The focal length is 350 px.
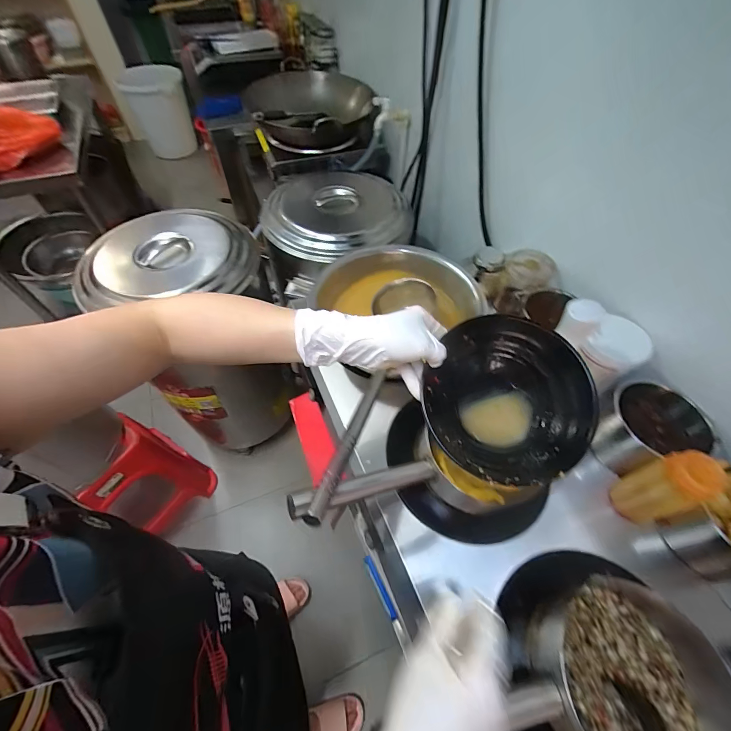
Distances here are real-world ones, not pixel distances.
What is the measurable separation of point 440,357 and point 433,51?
1.011 metres

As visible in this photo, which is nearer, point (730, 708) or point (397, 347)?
point (397, 347)

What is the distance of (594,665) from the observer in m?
0.462

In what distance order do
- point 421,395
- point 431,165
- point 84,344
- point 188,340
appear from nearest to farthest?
point 84,344 → point 188,340 → point 421,395 → point 431,165

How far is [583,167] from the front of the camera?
3.434 feet

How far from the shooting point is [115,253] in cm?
92.3

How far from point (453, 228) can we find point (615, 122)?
49.2cm

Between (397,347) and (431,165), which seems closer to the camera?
(397,347)

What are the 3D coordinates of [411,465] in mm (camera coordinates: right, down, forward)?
(73, 159, 556)

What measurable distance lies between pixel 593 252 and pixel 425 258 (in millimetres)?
689

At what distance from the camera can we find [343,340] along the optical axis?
35.3 cm

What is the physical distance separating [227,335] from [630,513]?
679mm

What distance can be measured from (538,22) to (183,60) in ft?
6.950

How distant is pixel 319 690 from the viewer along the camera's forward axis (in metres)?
1.042

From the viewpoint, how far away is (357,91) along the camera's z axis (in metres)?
1.425

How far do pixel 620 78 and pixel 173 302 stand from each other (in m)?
1.201

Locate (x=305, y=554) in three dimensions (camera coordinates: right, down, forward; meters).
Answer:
(-0.221, 0.701, 1.297)

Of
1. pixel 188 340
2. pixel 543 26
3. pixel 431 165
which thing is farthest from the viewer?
pixel 431 165

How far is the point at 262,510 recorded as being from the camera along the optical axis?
4.359ft

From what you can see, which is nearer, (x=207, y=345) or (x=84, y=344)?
(x=84, y=344)

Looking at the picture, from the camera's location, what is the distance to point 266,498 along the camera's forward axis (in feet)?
4.389

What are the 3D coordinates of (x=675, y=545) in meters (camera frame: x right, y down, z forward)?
(0.510, 0.297, 0.576)

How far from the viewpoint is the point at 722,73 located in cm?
81.4
